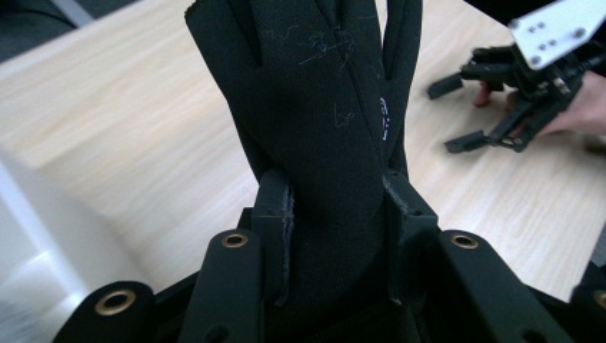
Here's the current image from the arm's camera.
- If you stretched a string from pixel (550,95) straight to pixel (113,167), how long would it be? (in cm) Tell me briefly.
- A straight line from pixel (550,95) to pixel (113,167) would be 43.2 centimeters long.
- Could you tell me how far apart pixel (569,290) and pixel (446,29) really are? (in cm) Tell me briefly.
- The distance of pixel (569,290) from pixel (446,29) is about 36.2 centimeters.
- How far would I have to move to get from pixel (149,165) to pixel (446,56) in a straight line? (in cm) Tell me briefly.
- As the crow flies, pixel (149,165) to pixel (446,56) is 40.2 centimeters.
